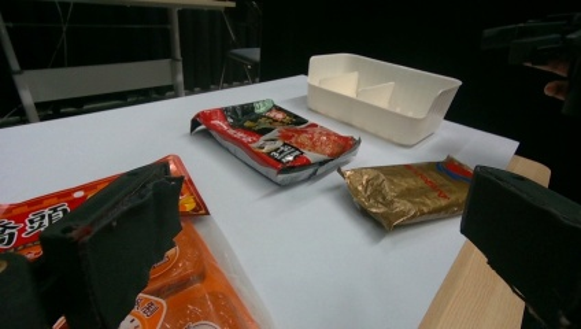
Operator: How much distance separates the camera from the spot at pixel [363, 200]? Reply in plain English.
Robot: The spot at pixel [363, 200] has a depth from the camera of 11.6 inches.
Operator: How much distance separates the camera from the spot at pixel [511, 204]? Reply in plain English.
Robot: The spot at pixel [511, 204] has a depth from the camera of 2.9 inches.
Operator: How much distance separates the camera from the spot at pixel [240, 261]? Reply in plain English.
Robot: The spot at pixel [240, 261] has a depth from the camera of 9.3 inches.
